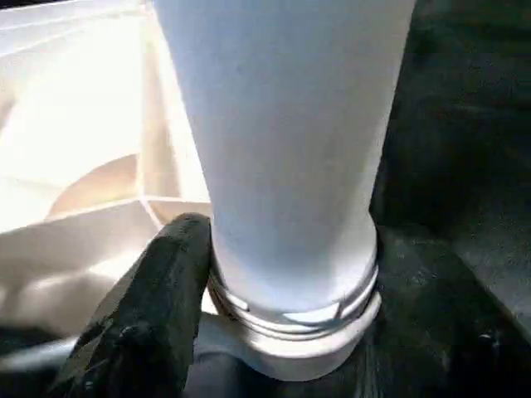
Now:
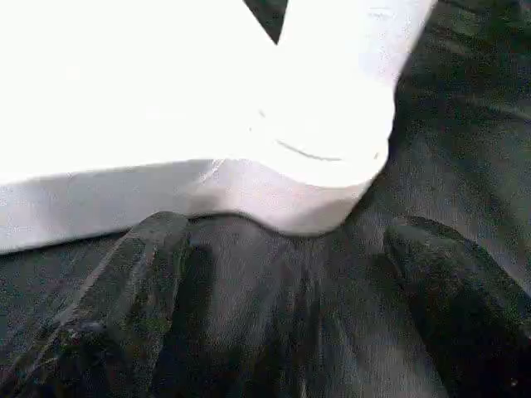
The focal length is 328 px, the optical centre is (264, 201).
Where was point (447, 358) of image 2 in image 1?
on the gripper
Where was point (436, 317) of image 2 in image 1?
on the gripper
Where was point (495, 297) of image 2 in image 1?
on the gripper
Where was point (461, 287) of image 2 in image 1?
on the gripper
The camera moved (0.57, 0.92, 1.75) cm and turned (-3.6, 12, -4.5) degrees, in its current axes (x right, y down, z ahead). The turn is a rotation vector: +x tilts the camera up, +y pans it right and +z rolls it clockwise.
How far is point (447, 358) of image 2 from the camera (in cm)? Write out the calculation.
In image 1: it moves with the camera, so can't triangulate
Estimated depth ≈ 7.4 cm
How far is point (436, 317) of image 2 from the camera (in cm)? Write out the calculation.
In image 1: it moves with the camera, so can't triangulate
Estimated depth ≈ 7.7 cm
